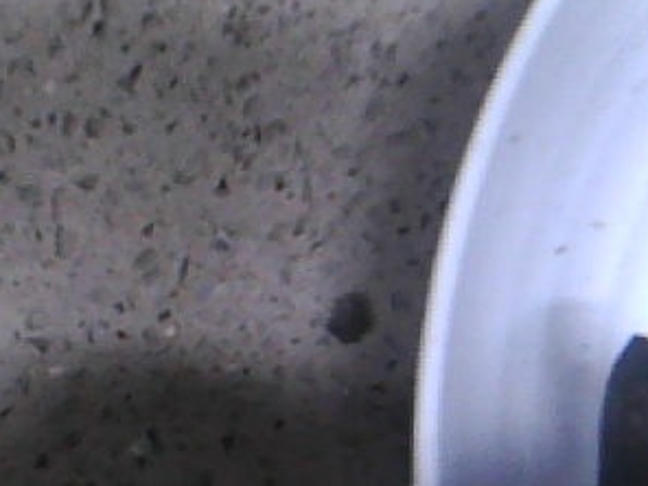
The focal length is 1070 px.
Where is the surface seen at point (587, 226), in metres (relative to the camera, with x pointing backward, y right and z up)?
(-0.140, 0.034, 0.002)

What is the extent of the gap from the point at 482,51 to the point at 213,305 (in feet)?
0.175

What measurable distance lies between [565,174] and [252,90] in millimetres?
44

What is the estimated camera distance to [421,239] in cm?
15.2

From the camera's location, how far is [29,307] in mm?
142

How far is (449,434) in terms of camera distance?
0.123 metres

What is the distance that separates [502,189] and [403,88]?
0.103 feet

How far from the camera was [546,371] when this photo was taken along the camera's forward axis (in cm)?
13.6

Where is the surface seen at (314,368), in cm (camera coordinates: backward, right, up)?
(-14.7, -0.1, -1.7)

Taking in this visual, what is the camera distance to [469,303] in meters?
0.126

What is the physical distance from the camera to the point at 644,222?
146 millimetres

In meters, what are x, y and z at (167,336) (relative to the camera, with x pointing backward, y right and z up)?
(-0.144, -0.021, -0.013)

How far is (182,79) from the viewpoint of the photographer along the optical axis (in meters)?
0.149

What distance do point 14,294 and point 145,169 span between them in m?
0.024

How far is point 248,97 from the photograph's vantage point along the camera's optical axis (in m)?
0.150

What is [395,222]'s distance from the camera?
0.496ft

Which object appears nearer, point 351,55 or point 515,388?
point 515,388

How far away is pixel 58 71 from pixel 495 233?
6.4cm
